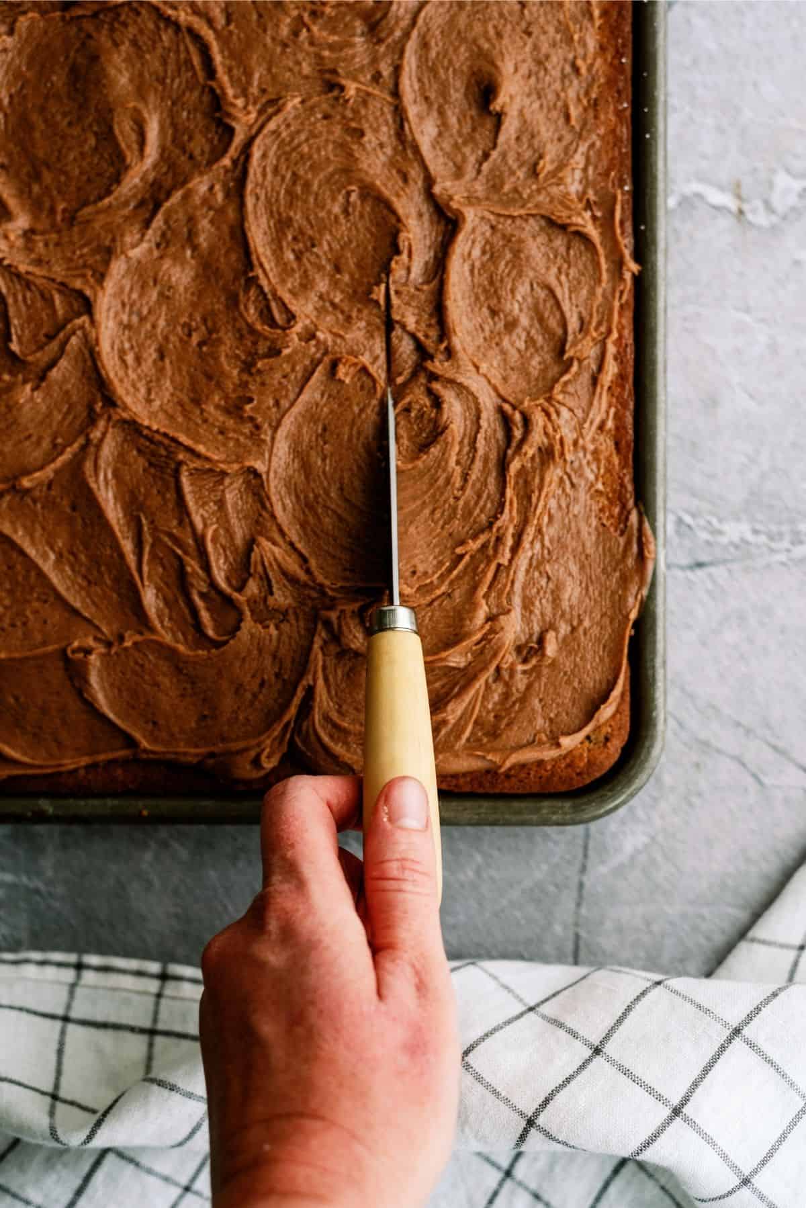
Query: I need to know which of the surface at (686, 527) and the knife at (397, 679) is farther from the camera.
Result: The more distant is the surface at (686, 527).
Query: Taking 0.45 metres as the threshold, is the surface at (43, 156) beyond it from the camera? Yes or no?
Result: Yes
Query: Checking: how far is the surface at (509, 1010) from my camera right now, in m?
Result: About 0.637 metres.
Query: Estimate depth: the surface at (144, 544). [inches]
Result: Approximately 24.3 inches.
